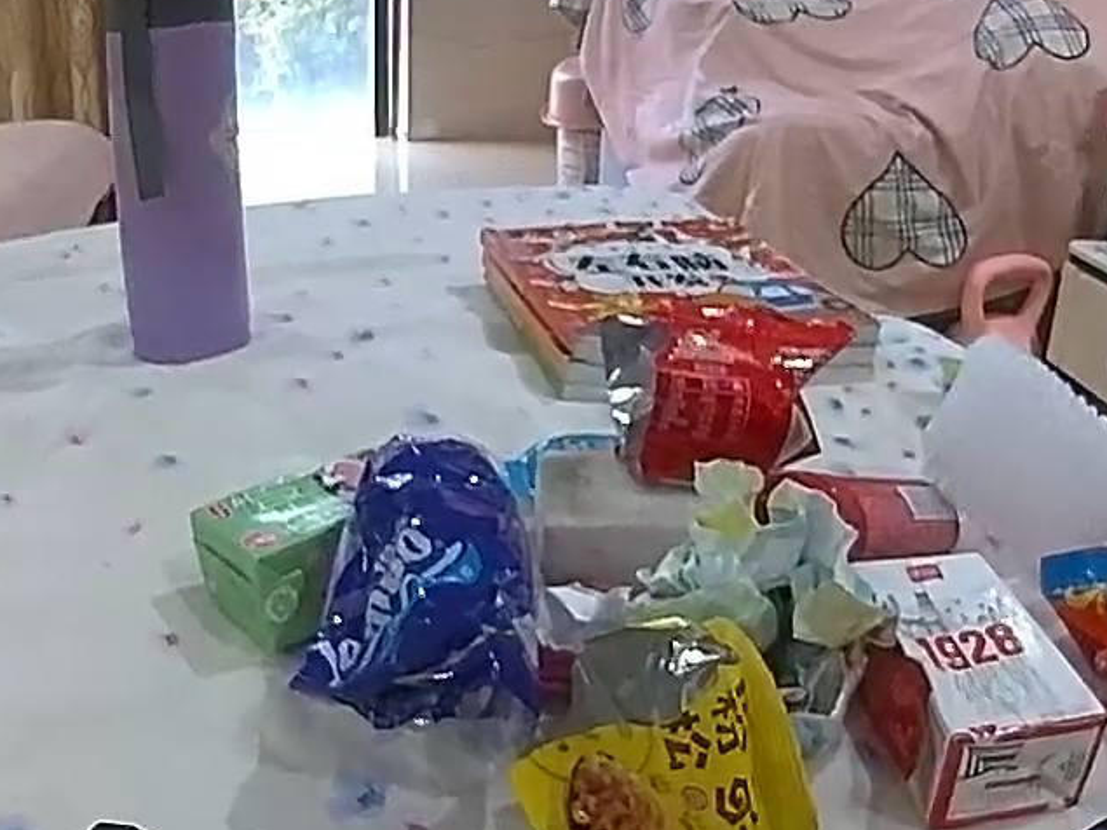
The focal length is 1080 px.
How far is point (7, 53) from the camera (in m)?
1.847
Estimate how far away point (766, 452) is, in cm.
33.0
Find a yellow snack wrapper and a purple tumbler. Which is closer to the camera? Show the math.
Yellow snack wrapper: pixel (640, 802), depth ≈ 22.3 cm
Purple tumbler: pixel (164, 14), depth ≈ 40.1 cm
Depths: 22.3 < 40.1
Answer: yellow snack wrapper
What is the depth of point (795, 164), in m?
1.493
